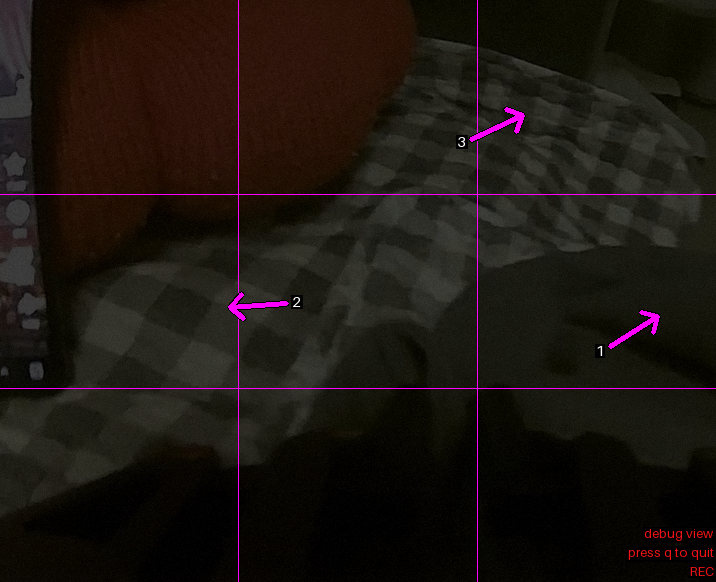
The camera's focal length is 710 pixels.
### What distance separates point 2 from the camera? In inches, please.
9.6

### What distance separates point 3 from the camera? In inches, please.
16.7

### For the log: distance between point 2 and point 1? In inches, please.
5.6

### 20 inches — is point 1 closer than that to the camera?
Yes.

